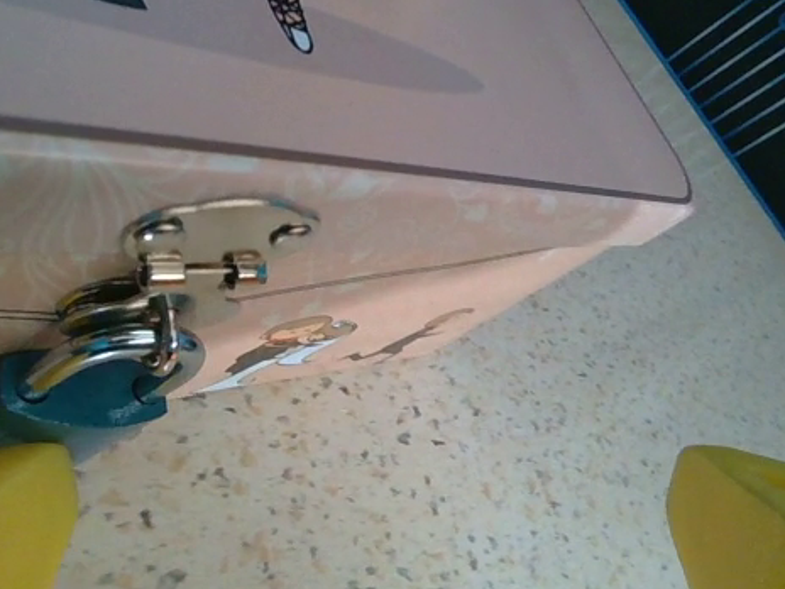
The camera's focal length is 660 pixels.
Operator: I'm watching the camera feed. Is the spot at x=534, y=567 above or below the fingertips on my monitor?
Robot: below
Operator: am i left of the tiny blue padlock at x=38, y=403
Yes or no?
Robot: no
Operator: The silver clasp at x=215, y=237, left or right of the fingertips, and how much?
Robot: left by 1.7 centimetres
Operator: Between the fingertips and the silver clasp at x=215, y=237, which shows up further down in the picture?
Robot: the fingertips
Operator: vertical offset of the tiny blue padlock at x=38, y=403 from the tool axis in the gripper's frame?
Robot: up by 1.8 centimetres
